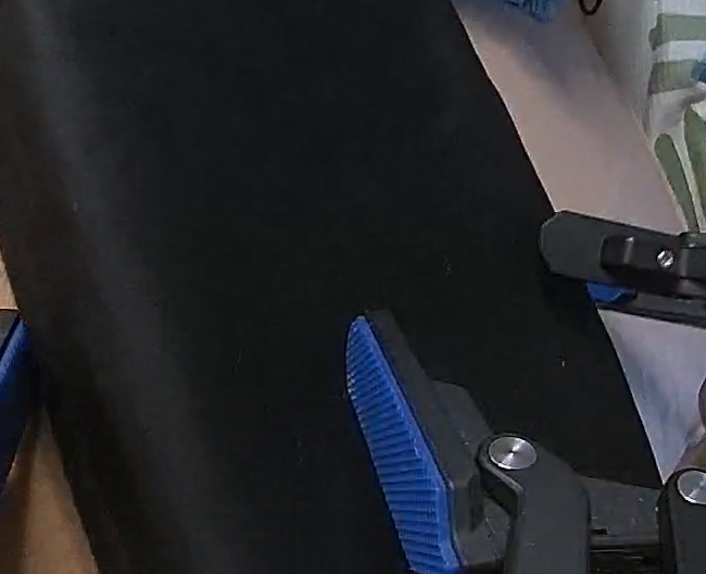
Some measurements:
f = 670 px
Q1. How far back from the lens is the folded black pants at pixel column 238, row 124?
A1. ~15.6 centimeters

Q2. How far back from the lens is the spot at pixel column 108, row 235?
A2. ~11.9 centimeters

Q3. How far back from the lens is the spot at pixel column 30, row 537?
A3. ~10.6 centimeters

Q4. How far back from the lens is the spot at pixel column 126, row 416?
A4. ~11.4 centimeters

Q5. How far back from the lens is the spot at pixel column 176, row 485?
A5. ~11.3 centimeters

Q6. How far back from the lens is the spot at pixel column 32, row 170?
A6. ~11.7 centimeters

